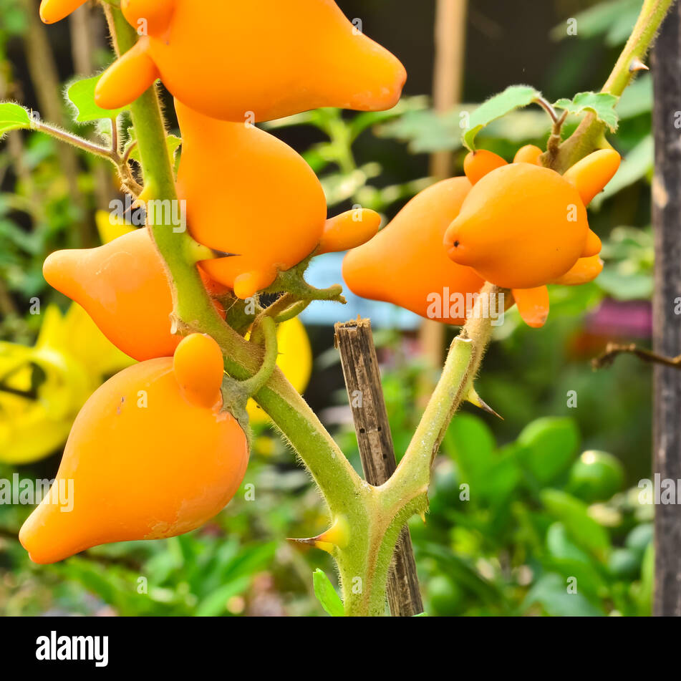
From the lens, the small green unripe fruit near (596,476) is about 67.4 cm away.
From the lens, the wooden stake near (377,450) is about 37.4 cm away.
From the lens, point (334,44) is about 30.5 cm away.
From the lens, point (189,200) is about 31.2 cm away.
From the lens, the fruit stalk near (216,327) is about 31.8 cm away.
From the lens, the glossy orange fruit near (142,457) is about 30.3 cm away.
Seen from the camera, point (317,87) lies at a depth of 30.5 cm.
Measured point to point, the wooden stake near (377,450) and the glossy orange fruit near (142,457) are 8.9 cm apart.
